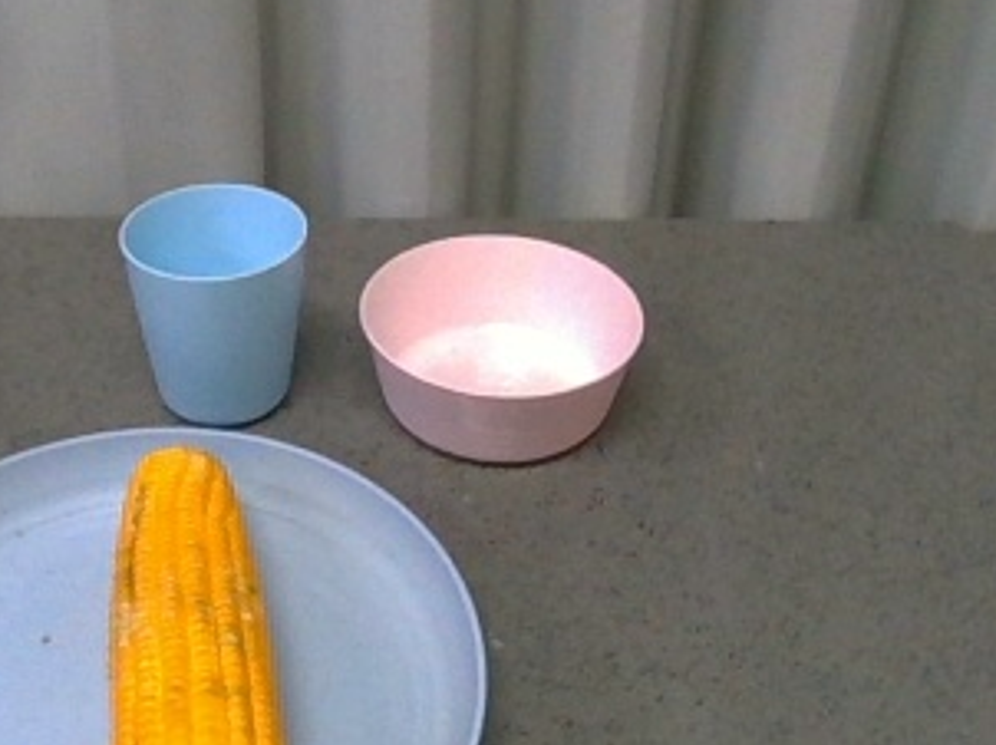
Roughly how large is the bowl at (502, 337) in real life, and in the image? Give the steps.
Actual span: about 11.2 cm
Edge pixels: (374, 349), (634, 349)
Span in pixels = 634 - 374 = 260 px
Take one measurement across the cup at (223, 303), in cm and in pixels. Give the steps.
Actual span: about 6.5 cm
Edge pixels: (136, 303), (298, 303)
Span in pixels = 298 - 136 = 162 px
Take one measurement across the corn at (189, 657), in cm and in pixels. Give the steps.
Actual span: about 4.6 cm
Edge pixels: (114, 666), (268, 649)
Span in pixels = sqrt((268 - 114)^2 + (666 - 649)^2) = 155 px
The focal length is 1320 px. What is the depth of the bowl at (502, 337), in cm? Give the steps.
Depth = focal length * actual span / span in pixels = 1320 * 11.2 / 260 = 56.9 cm
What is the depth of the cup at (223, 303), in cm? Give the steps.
Depth = focal length * actual span / span in pixels = 1320 * 6.5 / 162 = 53.0 cm
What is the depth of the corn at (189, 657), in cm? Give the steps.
Depth = focal length * actual span / span in pixels = 1320 * 4.6 / 155 = 39.2 cm
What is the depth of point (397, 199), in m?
0.725
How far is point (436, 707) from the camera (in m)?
0.414
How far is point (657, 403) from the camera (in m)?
0.574
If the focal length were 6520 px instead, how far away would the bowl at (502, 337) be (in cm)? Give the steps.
Depth = focal length * actual span / span in pixels = 6520 * 11.2 / 260 = 280.9 cm
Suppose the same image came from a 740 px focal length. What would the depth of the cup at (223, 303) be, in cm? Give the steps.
Depth = focal length * actual span / span in pixels = 740 * 6.5 / 162 = 29.7 cm
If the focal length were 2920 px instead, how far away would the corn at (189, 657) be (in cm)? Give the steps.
Depth = focal length * actual span / span in pixels = 2920 * 4.6 / 155 = 86.7 cm
